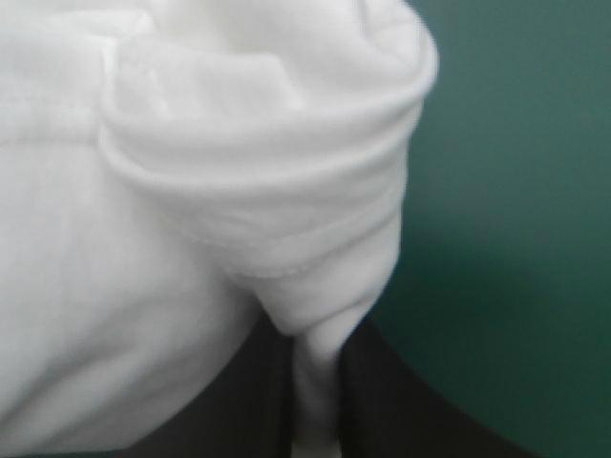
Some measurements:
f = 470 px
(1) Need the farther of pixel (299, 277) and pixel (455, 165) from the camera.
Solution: pixel (455, 165)
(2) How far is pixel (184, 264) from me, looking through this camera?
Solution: 11.7 centimeters
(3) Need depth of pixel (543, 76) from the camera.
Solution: 12.0 centimeters
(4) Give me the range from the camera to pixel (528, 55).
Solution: 11.9 centimeters
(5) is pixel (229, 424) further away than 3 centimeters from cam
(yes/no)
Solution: yes
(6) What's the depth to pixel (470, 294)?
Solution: 13.2 centimeters
